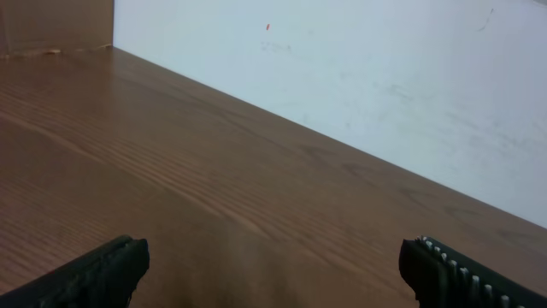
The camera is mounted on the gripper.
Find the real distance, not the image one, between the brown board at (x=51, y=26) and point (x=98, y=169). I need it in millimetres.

approx. 385mm

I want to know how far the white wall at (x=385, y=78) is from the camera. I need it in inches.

approx. 21.4in

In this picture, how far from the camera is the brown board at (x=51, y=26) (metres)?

approx. 0.516m

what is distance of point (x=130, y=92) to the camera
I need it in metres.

approx. 0.498m

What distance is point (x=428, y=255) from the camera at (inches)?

approx. 3.1in

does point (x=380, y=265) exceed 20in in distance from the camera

nope

